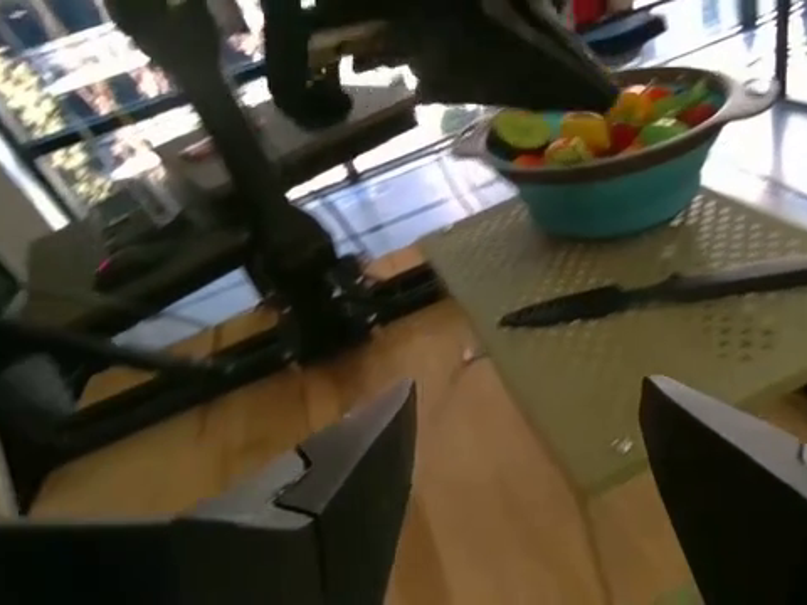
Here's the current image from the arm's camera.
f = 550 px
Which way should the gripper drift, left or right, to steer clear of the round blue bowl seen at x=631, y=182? Left.
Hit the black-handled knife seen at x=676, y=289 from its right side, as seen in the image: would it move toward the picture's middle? Yes.
